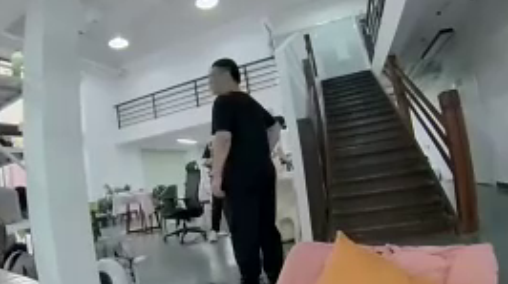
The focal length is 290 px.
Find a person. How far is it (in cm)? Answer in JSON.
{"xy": [237, 168], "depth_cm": 184.8}
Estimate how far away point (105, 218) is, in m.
5.324
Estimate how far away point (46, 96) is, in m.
1.347
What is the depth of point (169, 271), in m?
2.658
